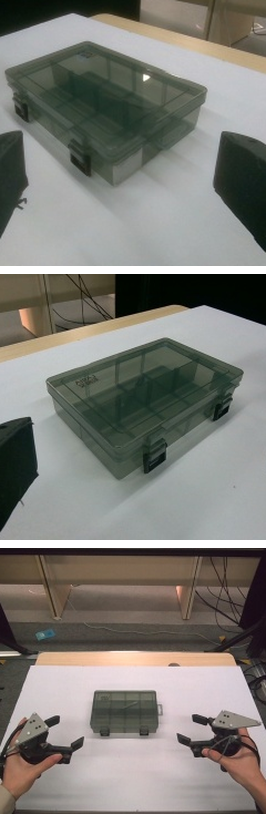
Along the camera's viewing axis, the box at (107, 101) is 300 millimeters out.
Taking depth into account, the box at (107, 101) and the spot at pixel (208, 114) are 122 millimeters apart.
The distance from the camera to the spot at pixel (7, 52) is 465 millimeters.
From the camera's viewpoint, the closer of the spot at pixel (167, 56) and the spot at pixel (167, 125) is the spot at pixel (167, 125).
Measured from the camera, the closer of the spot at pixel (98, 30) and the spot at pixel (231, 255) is the spot at pixel (231, 255).
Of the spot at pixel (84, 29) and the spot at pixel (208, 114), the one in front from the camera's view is the spot at pixel (208, 114).
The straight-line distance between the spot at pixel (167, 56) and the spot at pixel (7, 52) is 290 millimeters.
